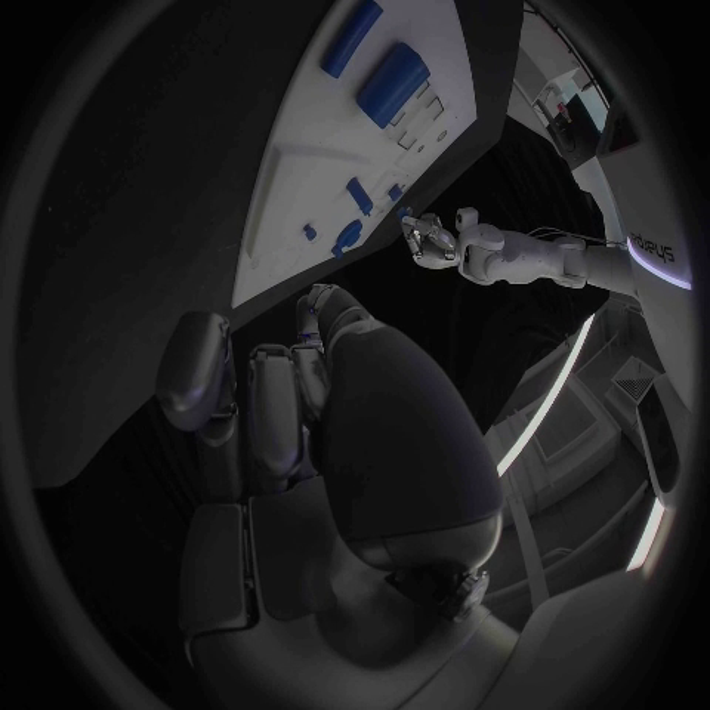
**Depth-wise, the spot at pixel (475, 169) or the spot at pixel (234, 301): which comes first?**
The spot at pixel (234, 301)

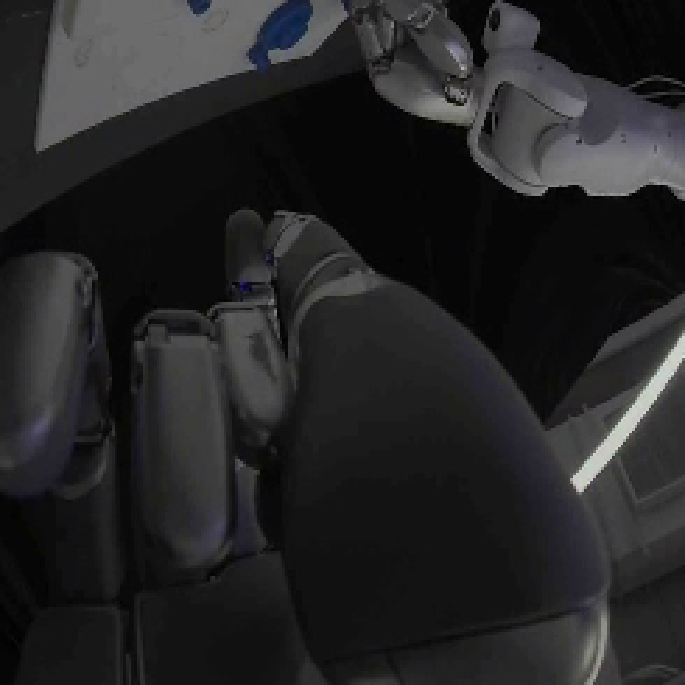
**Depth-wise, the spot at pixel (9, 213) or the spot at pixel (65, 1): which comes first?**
The spot at pixel (65, 1)

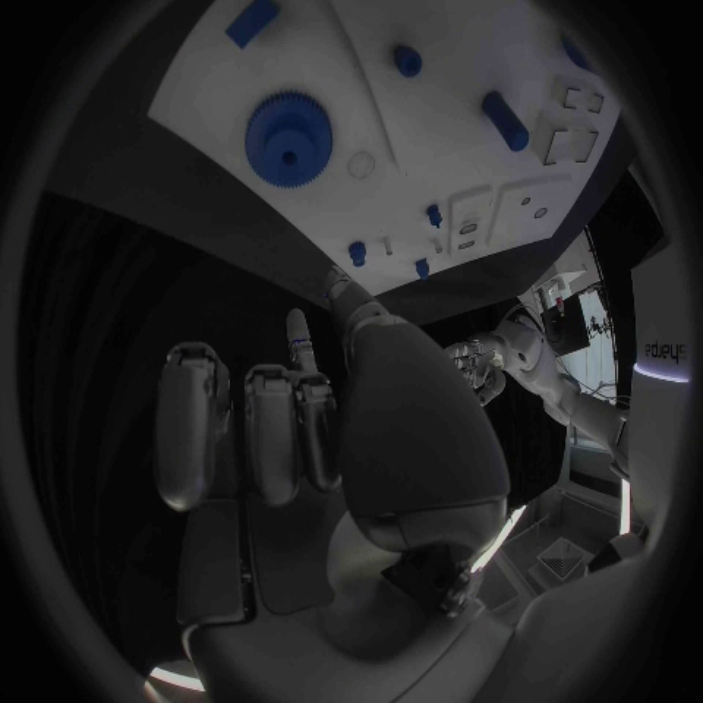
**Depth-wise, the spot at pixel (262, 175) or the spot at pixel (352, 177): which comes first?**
The spot at pixel (262, 175)

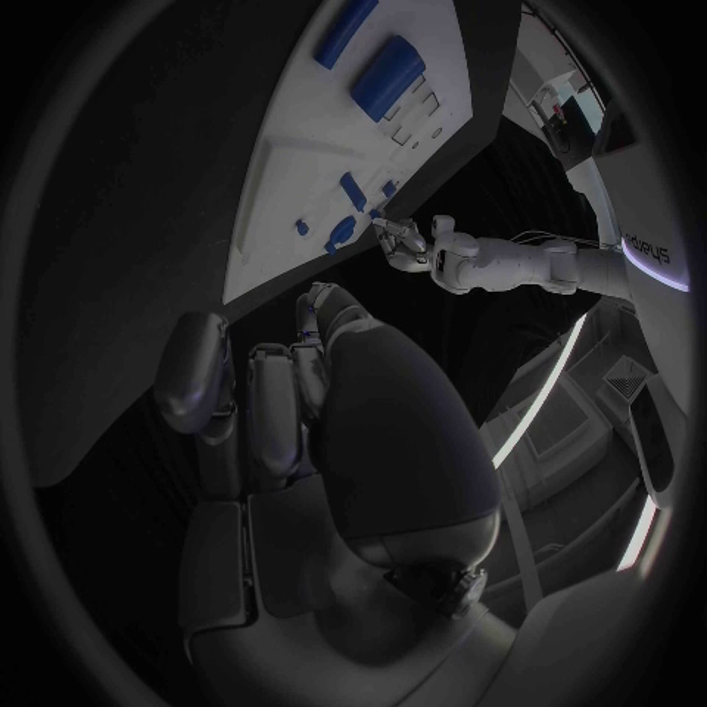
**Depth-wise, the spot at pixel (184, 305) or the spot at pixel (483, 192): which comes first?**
The spot at pixel (184, 305)

